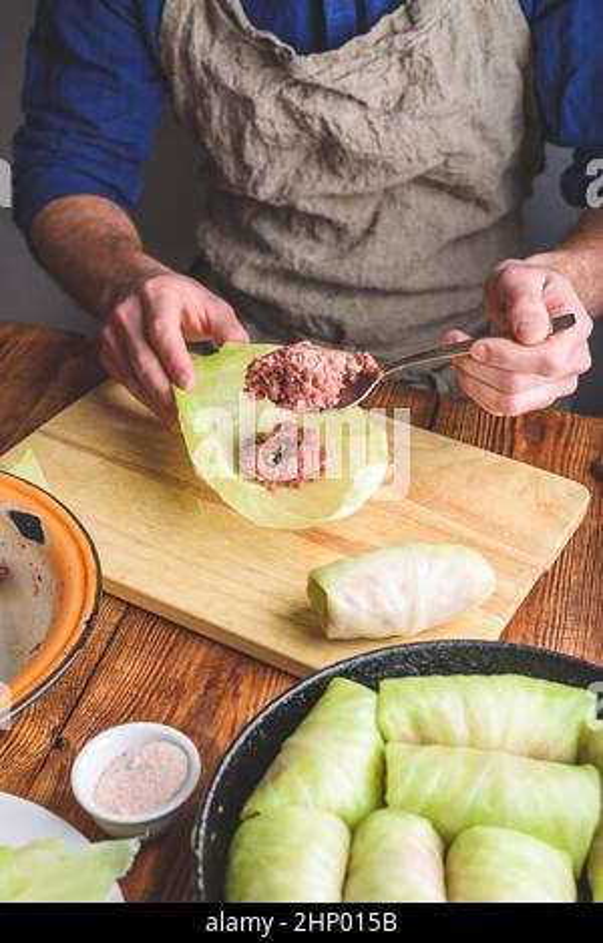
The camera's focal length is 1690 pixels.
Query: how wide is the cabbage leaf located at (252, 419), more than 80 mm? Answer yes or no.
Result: yes
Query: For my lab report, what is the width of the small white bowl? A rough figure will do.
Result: 69 mm
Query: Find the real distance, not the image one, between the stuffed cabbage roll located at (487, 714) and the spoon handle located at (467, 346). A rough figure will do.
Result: 324 mm
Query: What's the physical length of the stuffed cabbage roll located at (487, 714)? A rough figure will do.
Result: 109 mm
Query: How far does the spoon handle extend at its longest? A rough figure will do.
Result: 129 mm
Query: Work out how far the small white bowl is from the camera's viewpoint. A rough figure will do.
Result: 907 mm
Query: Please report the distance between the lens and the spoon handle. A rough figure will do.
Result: 1103 mm
